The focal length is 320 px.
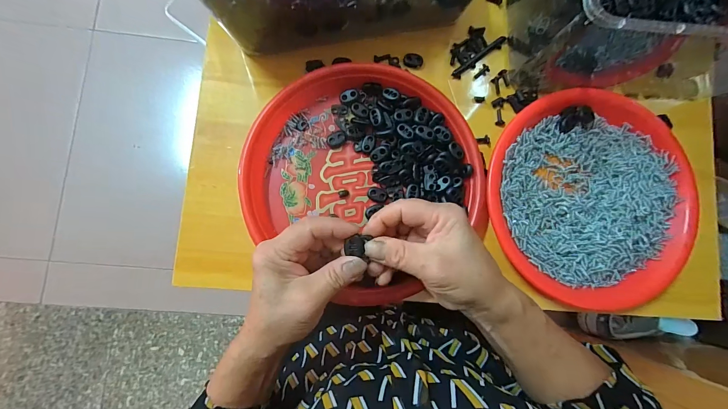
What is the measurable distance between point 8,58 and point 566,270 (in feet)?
7.095

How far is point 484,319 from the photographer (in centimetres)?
25.6

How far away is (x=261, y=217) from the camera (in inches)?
12.60

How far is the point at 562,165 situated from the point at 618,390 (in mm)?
219

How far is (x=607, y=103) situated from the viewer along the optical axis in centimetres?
35.5

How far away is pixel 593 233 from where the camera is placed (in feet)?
1.096

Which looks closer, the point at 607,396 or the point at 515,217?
the point at 607,396

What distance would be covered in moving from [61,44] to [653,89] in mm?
2320

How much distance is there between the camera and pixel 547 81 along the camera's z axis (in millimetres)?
360

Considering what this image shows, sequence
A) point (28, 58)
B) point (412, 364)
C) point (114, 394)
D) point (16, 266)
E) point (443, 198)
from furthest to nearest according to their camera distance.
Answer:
1. point (28, 58)
2. point (16, 266)
3. point (114, 394)
4. point (443, 198)
5. point (412, 364)

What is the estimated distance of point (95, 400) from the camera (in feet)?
2.517

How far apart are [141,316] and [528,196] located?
2.967 ft

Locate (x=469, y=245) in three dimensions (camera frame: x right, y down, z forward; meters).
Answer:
(0.077, 0.030, 0.234)

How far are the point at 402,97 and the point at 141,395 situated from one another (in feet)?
3.052

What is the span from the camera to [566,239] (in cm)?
33.9

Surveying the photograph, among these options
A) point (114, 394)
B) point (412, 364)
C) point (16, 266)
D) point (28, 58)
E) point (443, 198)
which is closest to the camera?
point (412, 364)

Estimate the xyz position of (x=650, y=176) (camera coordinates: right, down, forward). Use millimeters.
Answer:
(308, -30, 345)

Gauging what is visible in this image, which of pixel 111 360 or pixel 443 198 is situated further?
pixel 111 360

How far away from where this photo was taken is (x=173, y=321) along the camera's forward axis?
0.801 metres

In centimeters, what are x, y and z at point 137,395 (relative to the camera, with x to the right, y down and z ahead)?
(-54.9, 46.4, 78.0)

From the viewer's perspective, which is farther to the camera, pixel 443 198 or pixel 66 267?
pixel 66 267

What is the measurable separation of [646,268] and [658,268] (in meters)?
0.013

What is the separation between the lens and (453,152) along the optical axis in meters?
0.334
